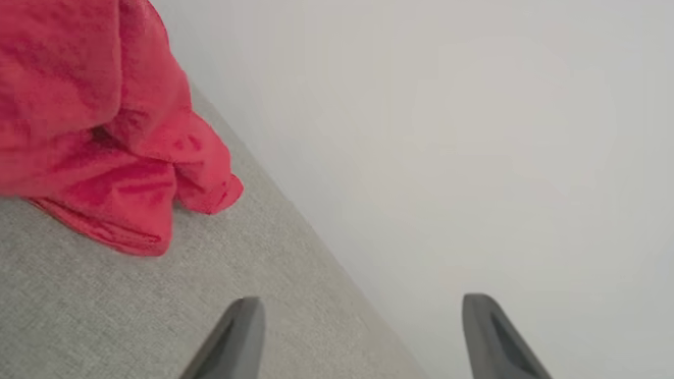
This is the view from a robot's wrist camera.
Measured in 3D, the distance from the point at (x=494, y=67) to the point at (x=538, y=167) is 130 mm.
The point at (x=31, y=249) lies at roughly 199 mm from the camera.
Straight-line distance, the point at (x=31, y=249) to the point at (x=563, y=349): 705 mm.
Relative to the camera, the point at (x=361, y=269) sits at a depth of 663 mm.
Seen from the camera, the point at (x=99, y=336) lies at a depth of 200 mm.
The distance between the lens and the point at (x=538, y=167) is 578 mm.
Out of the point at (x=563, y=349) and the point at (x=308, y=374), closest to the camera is the point at (x=308, y=374).
